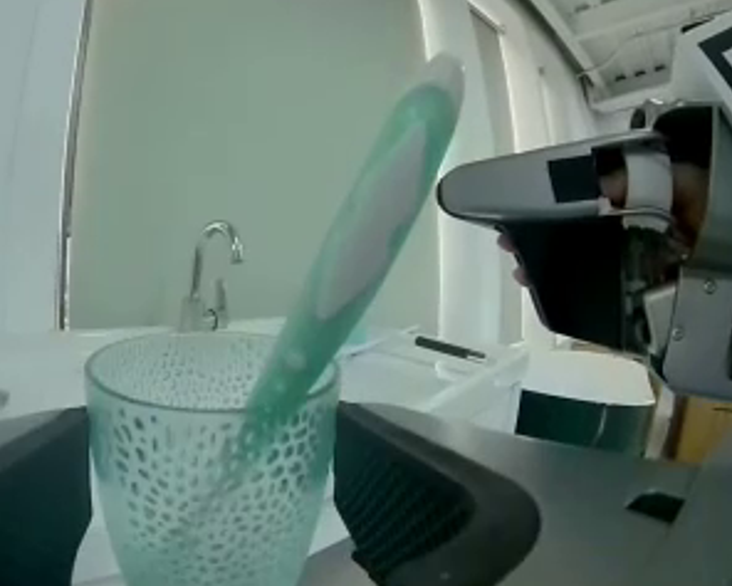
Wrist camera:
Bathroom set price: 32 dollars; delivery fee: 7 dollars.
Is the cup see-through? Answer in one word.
Yes
How long would a straight line from pixel (260, 181) to pixel (201, 16) be in millimetres?
About 532 mm
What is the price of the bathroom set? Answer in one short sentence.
The bathroom set costs 32 dollars.
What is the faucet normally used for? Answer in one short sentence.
It is used to supply running water.
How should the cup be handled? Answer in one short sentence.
Grip it gently by its sides and keep it upright so nothing tips out.
distance camera the green cup at (208, 461)
Measure in millimetres.
About 73 mm
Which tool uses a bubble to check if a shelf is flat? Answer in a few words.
A spirit level
Quick check: how far is pixel (520, 367) from the green cup at (208, 461) in millimetres?
About 785 mm
How far does the camera sit from pixel (260, 181) in millimetres?
About 1007 mm
